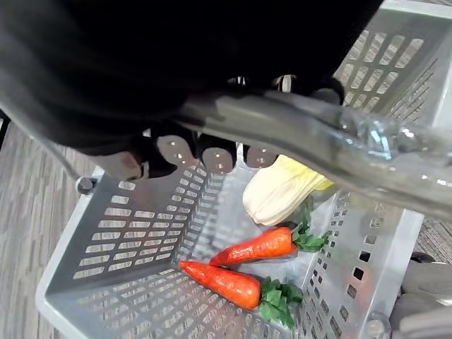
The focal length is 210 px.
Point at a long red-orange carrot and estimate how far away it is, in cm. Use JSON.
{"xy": [273, 244], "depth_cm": 29.7}
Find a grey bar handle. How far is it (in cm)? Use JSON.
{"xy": [393, 162], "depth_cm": 5.7}
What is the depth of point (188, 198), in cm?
35.1
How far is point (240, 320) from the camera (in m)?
0.265
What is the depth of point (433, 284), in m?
0.132
